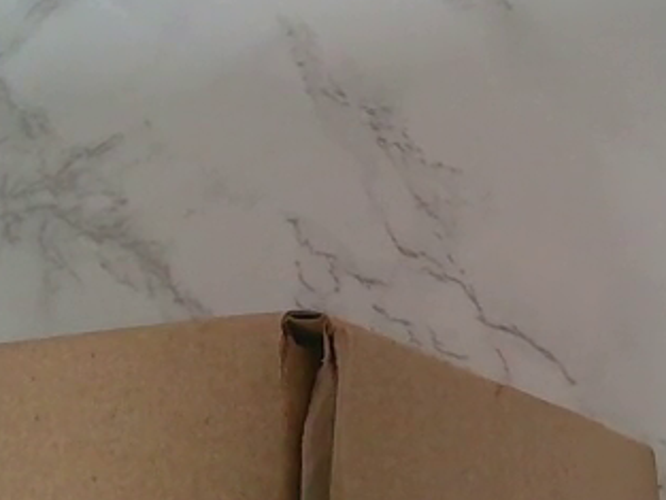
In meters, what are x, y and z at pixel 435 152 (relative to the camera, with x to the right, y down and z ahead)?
(0.034, -0.032, 0.279)

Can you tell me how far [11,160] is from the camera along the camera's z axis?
411mm

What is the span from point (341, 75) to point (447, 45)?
0.043 metres

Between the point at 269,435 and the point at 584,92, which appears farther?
the point at 584,92

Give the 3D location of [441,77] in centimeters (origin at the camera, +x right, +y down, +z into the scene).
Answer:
(3.7, -5.8, 28.6)

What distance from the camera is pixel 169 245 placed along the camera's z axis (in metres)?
0.337

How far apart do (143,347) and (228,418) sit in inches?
0.63

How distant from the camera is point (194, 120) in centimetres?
34.8

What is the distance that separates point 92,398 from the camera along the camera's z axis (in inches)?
4.25

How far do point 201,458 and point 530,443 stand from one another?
65 mm

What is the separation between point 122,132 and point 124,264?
6.0 cm

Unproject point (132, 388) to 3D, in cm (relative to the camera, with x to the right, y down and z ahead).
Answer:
(-2.4, 1.7, 10.4)

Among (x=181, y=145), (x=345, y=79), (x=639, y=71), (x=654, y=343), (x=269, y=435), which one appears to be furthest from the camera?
(x=181, y=145)

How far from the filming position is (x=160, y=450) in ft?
0.327

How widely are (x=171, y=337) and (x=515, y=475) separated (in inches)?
2.45

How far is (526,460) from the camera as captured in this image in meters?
0.135

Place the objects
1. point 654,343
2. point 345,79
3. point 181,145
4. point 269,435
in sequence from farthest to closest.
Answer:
point 181,145
point 345,79
point 654,343
point 269,435

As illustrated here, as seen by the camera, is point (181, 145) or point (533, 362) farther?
point (181, 145)

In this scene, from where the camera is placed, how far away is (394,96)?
295 millimetres

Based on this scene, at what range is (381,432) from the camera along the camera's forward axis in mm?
101

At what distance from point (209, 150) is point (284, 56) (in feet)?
0.153

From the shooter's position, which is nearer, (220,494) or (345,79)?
(220,494)

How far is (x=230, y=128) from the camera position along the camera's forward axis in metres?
0.335
